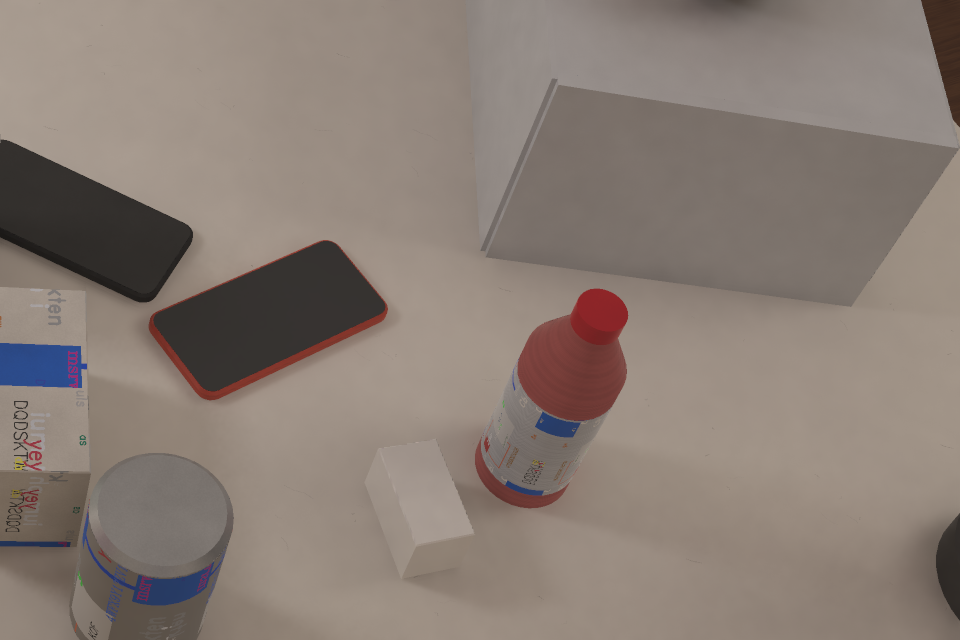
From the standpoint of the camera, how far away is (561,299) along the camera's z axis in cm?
128.1

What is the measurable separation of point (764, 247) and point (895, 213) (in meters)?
0.089

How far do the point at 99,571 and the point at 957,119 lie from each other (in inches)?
86.44

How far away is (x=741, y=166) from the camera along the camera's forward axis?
1.225m

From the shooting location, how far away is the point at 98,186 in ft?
4.016

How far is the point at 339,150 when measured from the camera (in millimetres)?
1310

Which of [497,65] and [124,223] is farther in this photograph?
[497,65]

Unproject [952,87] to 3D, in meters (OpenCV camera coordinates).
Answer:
(0.732, -0.360, 2.961)

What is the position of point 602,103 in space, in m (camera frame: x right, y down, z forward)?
(0.075, -0.133, 1.173)

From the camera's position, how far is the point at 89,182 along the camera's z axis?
1224 millimetres

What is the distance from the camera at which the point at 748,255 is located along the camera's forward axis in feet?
4.256

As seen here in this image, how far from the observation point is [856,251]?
1299mm

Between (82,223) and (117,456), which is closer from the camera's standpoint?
(117,456)

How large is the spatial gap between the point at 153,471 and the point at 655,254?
1.430 ft

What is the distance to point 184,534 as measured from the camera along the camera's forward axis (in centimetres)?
97.0

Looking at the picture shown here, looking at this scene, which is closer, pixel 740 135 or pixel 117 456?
pixel 117 456

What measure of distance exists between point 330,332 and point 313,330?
0.036 feet

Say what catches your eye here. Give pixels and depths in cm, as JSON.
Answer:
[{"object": "can", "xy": [150, 550], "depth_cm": 96.0}]
